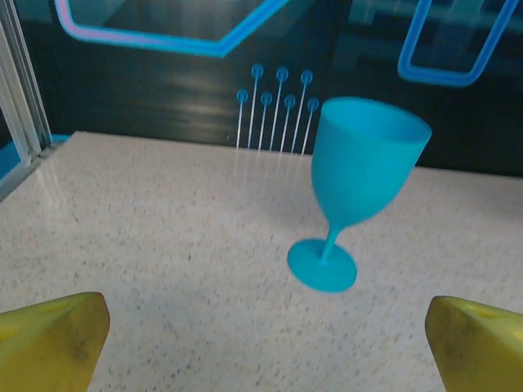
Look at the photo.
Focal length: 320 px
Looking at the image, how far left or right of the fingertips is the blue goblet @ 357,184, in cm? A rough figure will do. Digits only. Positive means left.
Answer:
-7
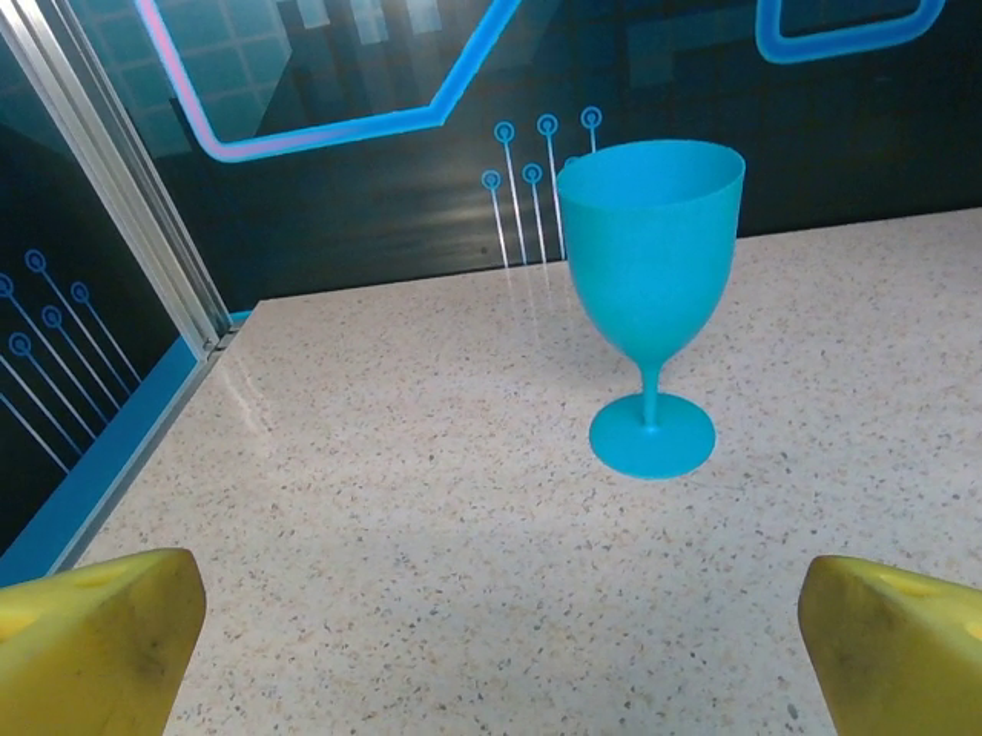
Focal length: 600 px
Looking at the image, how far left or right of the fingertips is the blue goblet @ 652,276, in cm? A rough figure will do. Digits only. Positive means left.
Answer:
-7
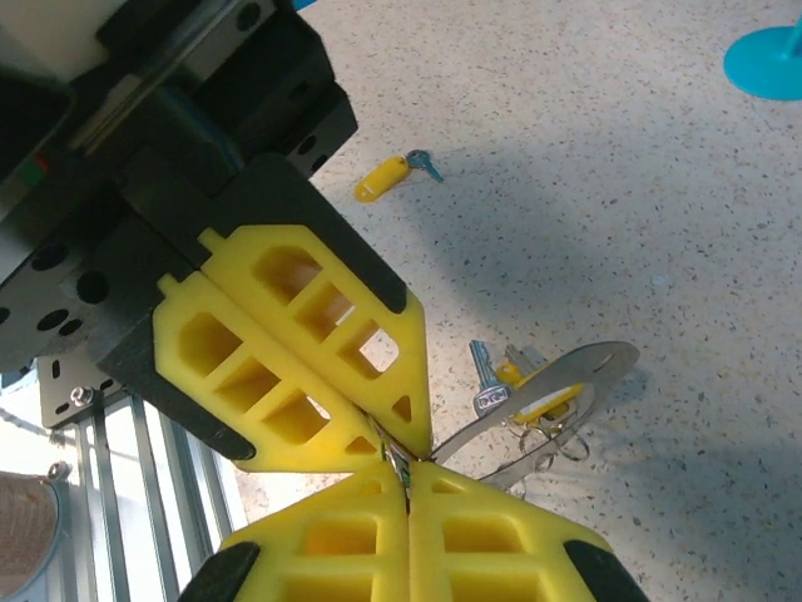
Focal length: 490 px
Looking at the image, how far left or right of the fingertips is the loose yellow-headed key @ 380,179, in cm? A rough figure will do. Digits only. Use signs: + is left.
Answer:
+2
